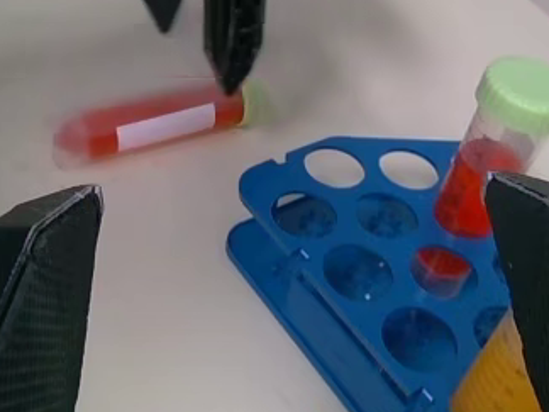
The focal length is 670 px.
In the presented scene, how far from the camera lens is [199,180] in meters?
0.35

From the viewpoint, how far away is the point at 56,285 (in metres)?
0.08

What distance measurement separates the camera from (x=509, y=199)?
0.10m

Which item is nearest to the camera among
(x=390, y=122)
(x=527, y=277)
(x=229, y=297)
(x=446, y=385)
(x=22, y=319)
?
(x=22, y=319)

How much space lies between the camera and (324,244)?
0.27m

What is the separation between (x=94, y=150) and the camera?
326 mm

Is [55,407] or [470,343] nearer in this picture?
[55,407]

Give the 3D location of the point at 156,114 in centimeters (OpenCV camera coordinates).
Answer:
(-6.0, -4.7, 33.9)

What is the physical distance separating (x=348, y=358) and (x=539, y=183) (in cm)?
17.9

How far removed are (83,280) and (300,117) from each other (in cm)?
31.4

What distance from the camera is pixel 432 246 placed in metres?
0.28

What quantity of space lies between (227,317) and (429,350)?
0.09 meters

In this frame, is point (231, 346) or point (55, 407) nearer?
point (55, 407)

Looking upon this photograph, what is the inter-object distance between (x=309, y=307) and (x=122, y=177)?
12.4cm

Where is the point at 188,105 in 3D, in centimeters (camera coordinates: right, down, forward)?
(-4.5, -5.2, 34.8)

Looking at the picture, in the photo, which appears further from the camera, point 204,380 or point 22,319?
point 204,380

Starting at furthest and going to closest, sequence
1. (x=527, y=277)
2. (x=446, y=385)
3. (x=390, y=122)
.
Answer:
(x=390, y=122), (x=446, y=385), (x=527, y=277)

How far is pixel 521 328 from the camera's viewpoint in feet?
0.31

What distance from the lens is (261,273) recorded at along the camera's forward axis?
1.017 feet

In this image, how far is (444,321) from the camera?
25.8 centimetres

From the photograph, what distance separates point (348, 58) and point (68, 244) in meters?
0.38

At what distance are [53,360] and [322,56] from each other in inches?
15.19

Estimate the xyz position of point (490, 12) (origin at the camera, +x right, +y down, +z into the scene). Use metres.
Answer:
(0.168, -0.151, 0.526)
